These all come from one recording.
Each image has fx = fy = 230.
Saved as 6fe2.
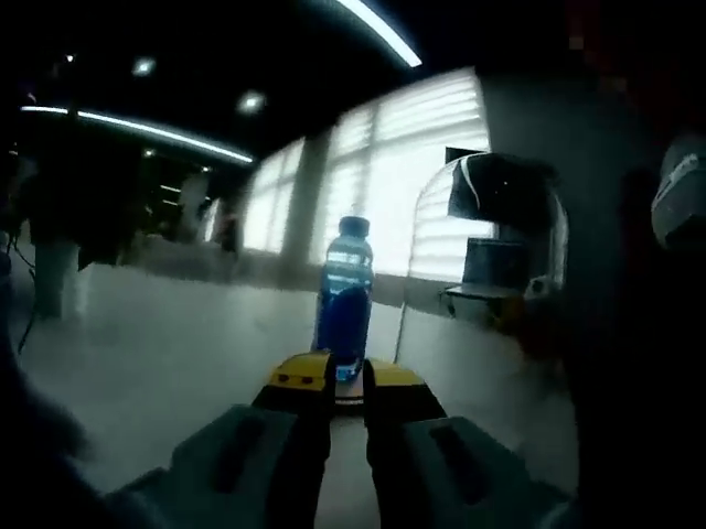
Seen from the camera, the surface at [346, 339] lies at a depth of 271 mm.
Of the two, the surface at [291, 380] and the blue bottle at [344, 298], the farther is the blue bottle at [344, 298].
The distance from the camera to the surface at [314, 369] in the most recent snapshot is 91 mm.
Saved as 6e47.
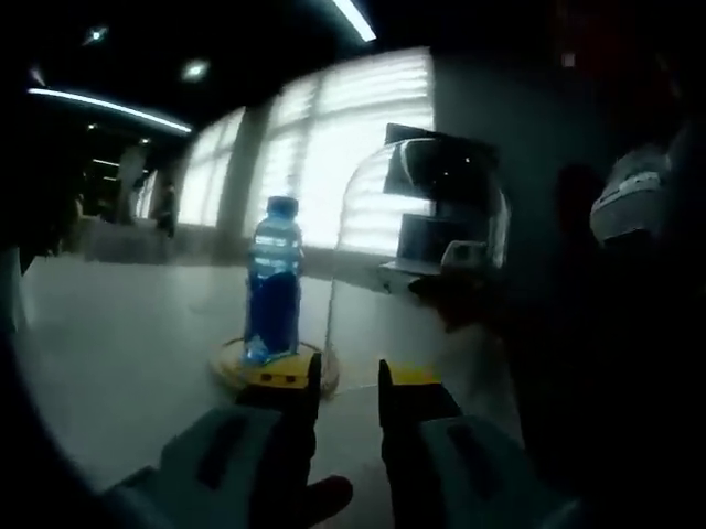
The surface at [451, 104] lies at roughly 1159 mm from the camera.
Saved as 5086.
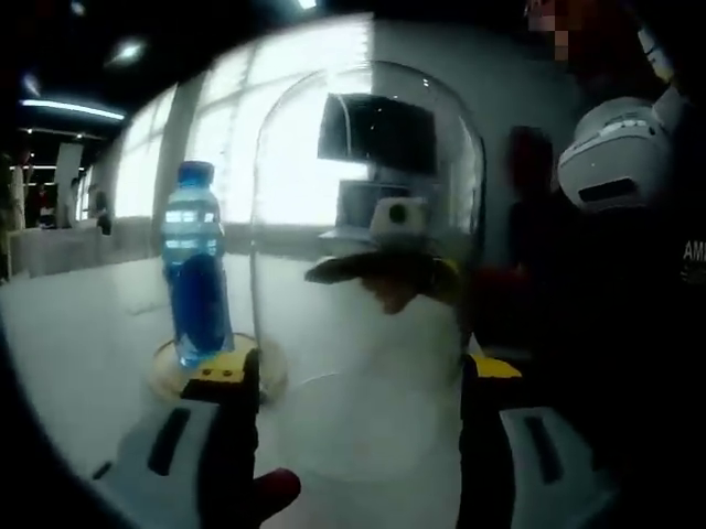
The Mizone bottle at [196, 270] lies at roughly 170 mm from the camera.
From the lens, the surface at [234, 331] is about 340 mm away.
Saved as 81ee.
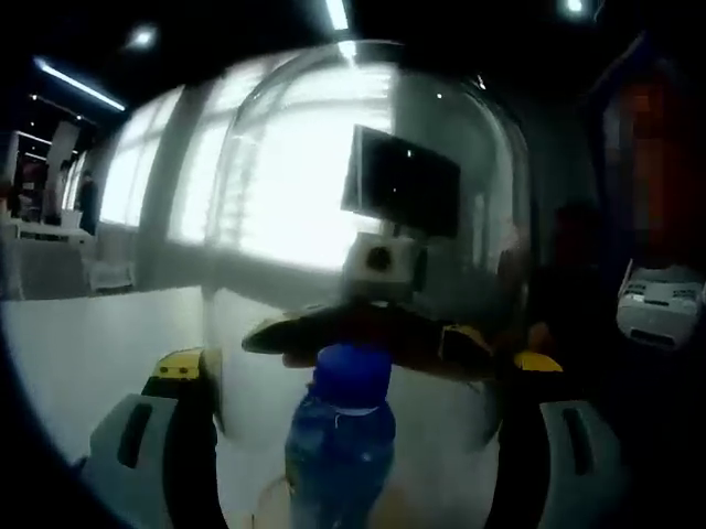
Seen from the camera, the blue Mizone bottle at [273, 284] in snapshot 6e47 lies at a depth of 250 mm.
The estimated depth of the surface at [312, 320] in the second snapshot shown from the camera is 570 mm.
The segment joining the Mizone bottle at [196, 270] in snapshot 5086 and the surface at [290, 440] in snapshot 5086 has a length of 170 mm.
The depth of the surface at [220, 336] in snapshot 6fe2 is 389 mm.
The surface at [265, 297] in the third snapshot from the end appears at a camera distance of 251 mm.
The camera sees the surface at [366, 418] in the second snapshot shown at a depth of 216 mm.
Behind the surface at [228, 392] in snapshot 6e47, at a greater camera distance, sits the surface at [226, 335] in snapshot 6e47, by 159 mm.
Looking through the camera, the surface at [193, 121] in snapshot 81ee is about 1566 mm away.
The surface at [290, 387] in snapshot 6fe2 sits 77 mm from the camera.
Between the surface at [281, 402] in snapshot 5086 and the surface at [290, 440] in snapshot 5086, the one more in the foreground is the surface at [290, 440] in snapshot 5086.
